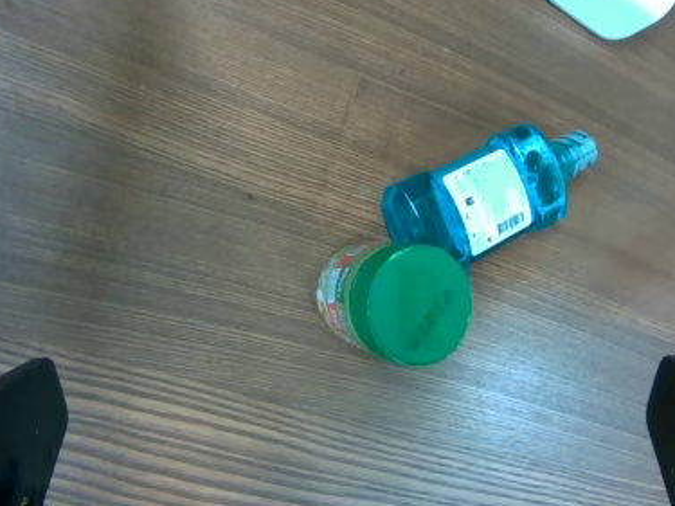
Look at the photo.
The blue mouthwash bottle lies to the gripper's right.
To be level with the blue mouthwash bottle, the gripper must still advance 0.281 m.
